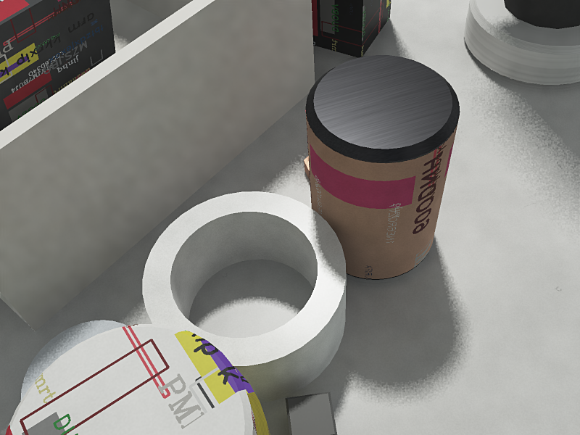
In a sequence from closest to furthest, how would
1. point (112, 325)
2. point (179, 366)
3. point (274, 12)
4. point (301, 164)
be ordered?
1. point (179, 366)
2. point (112, 325)
3. point (274, 12)
4. point (301, 164)

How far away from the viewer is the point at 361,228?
31.7 centimetres

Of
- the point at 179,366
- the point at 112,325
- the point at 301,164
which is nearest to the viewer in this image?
the point at 179,366

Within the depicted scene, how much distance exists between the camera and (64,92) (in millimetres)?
295

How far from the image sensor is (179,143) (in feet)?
1.218

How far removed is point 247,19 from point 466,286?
8.00 inches

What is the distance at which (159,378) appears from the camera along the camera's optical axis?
0.576ft

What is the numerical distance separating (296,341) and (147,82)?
157 millimetres

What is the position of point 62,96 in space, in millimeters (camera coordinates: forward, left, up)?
(293, 110, 58)

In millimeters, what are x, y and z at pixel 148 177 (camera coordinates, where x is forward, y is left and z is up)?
(364, 85, 24)

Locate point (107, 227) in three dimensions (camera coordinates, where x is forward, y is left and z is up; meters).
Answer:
(0.358, 0.107, -0.006)

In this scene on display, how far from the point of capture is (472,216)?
382 millimetres

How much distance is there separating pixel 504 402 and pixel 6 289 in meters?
0.265

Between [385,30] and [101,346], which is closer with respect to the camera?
[101,346]

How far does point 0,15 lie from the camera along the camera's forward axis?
1.249 ft

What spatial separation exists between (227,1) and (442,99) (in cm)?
13.7

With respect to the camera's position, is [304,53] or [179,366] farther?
[304,53]

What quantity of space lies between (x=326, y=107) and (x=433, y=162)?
0.187 feet

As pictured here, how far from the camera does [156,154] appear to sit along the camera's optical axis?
36.0cm

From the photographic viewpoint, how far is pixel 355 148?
10.85 inches

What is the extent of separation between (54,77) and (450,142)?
31.0 cm

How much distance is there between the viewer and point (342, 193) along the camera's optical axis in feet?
0.987

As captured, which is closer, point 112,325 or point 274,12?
point 112,325
